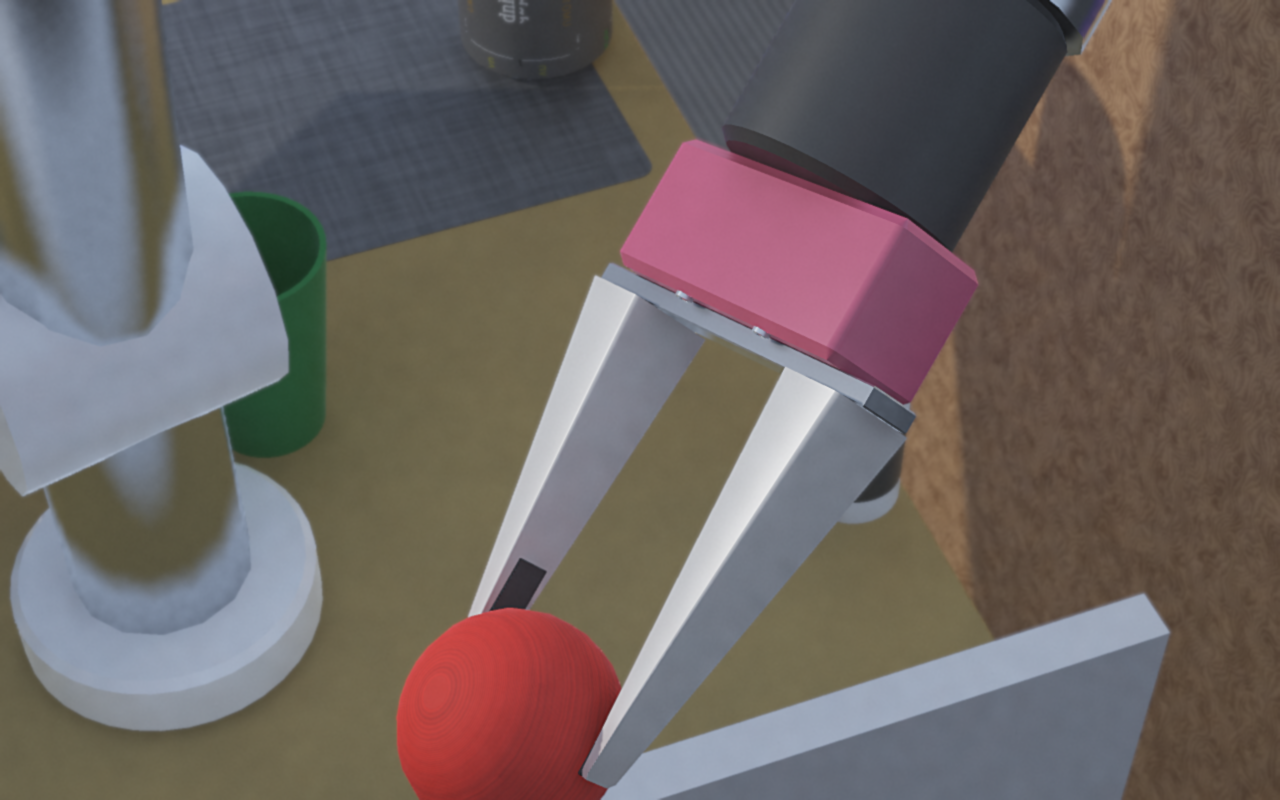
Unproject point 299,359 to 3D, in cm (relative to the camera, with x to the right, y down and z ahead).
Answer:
(-15.5, -1.8, 102.6)

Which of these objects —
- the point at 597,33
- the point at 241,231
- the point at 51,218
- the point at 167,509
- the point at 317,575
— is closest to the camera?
the point at 51,218

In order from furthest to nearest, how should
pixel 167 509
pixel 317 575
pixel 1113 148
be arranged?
pixel 1113 148 > pixel 317 575 > pixel 167 509

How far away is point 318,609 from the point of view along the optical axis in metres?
1.001

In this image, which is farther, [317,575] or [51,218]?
[317,575]

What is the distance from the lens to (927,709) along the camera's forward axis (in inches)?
32.82

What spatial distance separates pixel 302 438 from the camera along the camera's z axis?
42.19 inches

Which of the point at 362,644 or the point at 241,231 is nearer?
the point at 241,231

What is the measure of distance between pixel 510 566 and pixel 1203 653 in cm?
87.1

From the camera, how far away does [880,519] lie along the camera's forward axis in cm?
104.8

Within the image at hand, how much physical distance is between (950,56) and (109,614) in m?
0.519

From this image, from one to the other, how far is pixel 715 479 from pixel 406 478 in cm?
14.5

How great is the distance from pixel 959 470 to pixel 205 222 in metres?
0.959

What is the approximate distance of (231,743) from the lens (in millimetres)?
965

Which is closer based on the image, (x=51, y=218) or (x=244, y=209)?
(x=51, y=218)

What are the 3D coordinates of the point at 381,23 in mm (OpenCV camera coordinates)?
(-148, -215, 1292)

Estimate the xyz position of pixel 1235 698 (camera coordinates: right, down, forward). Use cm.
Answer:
(36.2, 18.1, 137.3)

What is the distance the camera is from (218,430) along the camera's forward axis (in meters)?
0.912

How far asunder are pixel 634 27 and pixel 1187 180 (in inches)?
46.13

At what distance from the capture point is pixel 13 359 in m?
0.811

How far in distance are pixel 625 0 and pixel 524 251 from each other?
127.1cm

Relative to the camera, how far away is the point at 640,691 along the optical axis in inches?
22.45

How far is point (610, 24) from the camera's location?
126.5cm
